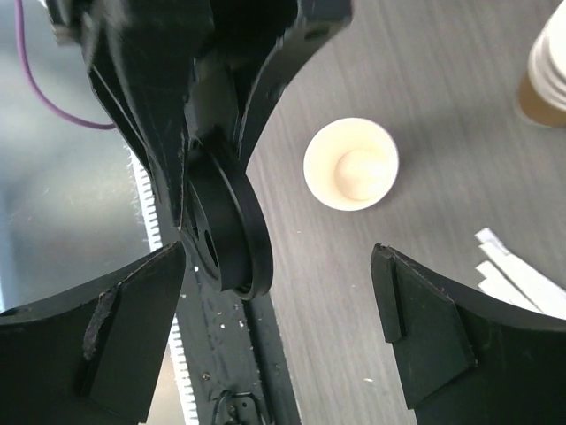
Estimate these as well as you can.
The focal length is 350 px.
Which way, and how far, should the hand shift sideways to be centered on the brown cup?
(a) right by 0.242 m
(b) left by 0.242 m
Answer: a
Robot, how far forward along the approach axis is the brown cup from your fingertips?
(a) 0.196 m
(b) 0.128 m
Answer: a
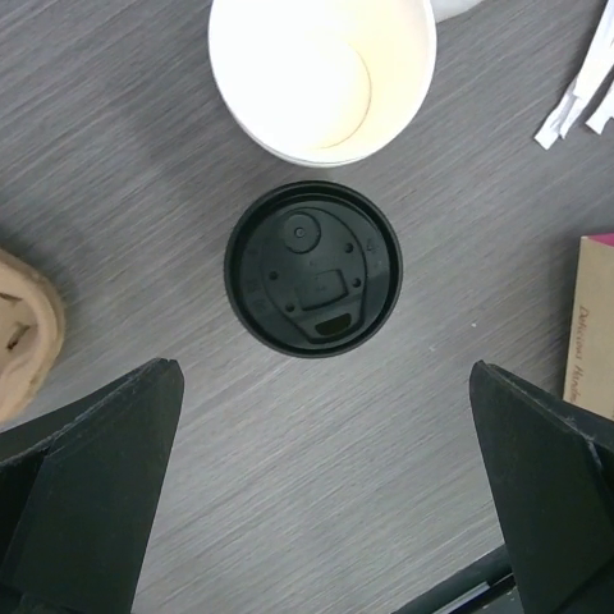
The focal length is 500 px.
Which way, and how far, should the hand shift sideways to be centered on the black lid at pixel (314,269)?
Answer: left by 0.006 m
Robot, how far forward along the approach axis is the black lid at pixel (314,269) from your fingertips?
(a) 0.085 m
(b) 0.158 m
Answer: a
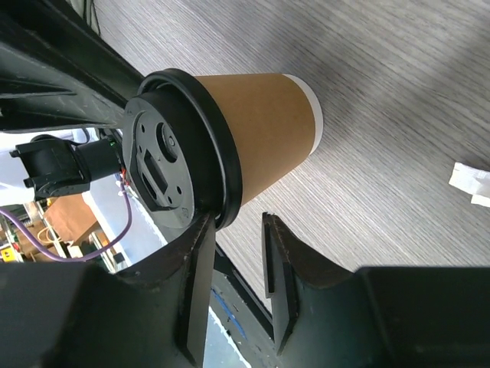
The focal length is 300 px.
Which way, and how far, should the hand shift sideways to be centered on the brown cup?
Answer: right by 0.016 m
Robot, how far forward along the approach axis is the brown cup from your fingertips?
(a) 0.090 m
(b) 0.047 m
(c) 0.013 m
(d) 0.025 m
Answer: b
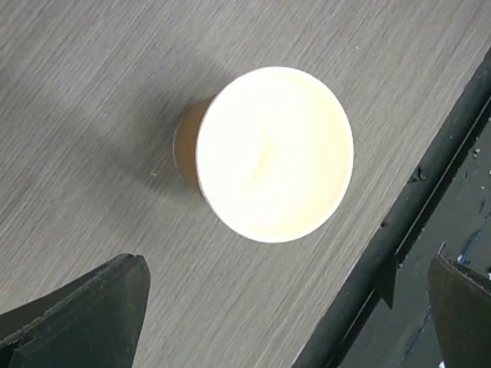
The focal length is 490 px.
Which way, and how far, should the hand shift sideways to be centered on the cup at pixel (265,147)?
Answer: left by 0.018 m
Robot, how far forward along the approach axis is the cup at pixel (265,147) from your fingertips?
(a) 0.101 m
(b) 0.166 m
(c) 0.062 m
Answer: b
